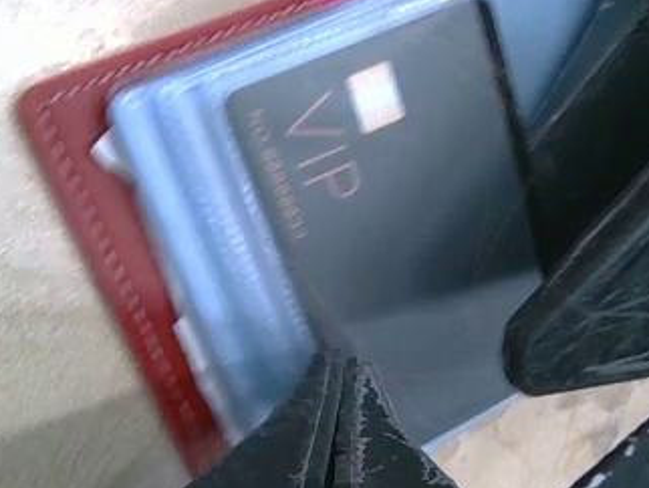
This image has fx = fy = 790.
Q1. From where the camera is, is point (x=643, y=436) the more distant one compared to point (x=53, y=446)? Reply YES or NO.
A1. YES

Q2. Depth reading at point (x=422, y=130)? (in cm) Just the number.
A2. 14.8

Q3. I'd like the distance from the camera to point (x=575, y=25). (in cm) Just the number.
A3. 17.3

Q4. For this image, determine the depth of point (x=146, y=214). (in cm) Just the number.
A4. 14.0

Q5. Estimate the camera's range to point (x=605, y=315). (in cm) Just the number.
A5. 12.8

